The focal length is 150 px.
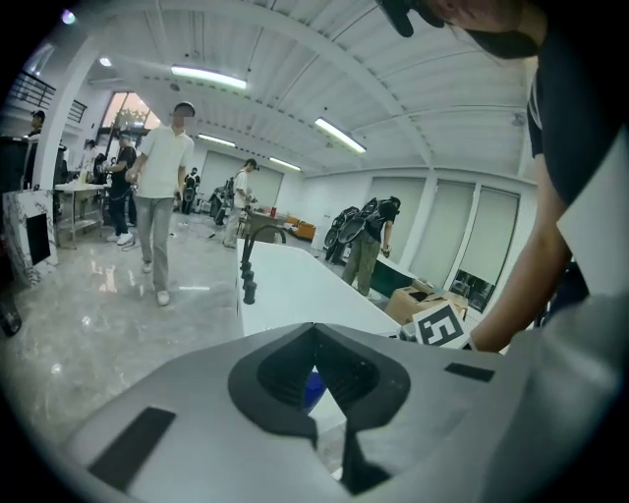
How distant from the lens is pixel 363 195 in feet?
13.622

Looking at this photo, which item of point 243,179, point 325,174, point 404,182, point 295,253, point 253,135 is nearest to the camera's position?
point 295,253

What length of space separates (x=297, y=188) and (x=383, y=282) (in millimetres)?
5350

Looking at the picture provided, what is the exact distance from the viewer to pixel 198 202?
496.3 cm

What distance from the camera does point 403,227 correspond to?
3.291 m

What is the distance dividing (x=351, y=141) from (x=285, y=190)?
10.910 ft

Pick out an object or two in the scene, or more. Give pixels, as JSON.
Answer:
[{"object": "white shirt", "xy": [161, 187]}]

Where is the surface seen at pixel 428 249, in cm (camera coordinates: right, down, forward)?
(252.4, -4.8, 280.3)

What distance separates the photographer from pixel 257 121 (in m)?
2.949

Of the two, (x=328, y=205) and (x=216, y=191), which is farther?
(x=328, y=205)

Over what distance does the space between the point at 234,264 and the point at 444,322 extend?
235.9cm

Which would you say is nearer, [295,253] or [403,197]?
[295,253]

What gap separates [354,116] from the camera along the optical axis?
2.152m

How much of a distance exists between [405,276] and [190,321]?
286.3cm

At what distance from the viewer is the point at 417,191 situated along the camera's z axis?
9.878 feet

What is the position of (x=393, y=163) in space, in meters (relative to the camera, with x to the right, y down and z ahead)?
(2.017, -2.233, 3.202)

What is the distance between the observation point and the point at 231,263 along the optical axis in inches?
81.57

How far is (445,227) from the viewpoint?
2.534 meters
